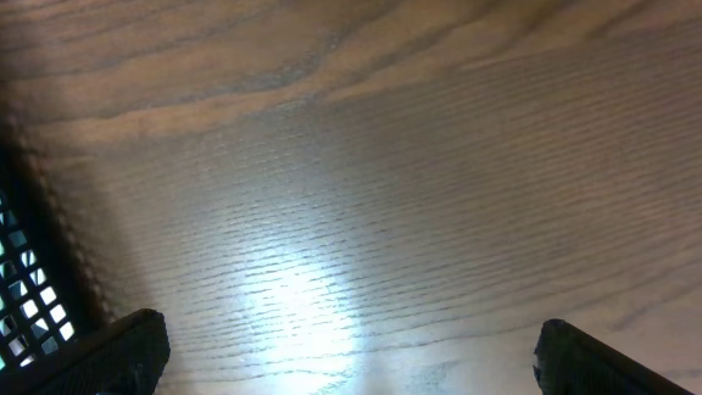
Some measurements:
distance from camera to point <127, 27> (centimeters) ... 21.0
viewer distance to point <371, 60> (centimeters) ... 21.2
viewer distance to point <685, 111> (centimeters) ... 21.5
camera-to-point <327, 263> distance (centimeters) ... 24.4
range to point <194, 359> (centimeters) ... 26.6
